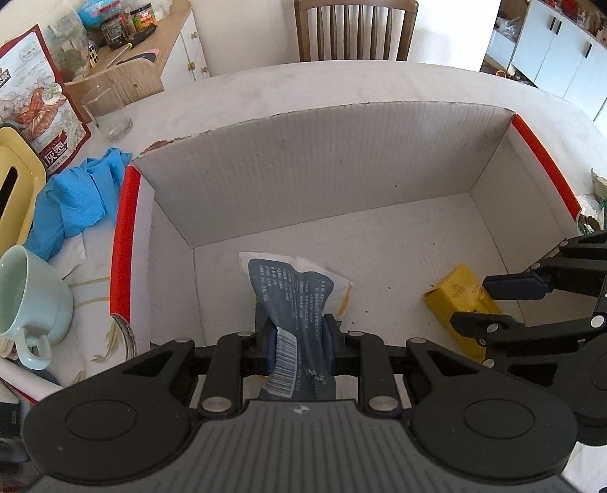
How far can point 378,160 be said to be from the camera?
0.190 metres

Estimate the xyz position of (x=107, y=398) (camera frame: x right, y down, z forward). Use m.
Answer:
(-0.049, 0.037, 0.052)

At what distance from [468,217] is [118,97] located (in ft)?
1.451

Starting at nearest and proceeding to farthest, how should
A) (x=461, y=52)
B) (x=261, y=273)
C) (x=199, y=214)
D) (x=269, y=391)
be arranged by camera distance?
(x=269, y=391), (x=261, y=273), (x=199, y=214), (x=461, y=52)

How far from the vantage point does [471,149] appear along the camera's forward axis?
18.8cm

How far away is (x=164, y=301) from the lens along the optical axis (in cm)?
14.7

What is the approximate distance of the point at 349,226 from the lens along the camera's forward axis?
0.770ft

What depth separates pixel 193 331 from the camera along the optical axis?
18.1cm

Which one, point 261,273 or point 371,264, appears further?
point 371,264

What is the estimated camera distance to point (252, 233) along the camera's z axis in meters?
0.234

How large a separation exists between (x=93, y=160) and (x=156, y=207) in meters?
0.195

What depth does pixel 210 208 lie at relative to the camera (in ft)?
0.639

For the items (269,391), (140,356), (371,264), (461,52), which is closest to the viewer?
(140,356)

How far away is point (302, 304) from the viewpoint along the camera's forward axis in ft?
0.491

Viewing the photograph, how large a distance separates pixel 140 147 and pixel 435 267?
0.358 meters

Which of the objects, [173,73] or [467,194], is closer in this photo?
[467,194]

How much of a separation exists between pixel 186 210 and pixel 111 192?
137mm

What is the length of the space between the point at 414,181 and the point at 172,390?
0.725 feet

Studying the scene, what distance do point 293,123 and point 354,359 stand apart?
127 mm

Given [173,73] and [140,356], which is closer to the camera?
[140,356]

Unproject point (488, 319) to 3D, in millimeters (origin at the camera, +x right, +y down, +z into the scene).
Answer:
(105, 38, 131)

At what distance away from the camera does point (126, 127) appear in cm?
31.6

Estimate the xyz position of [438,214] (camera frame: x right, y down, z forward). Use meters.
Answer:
(0.126, -0.035, 0.237)
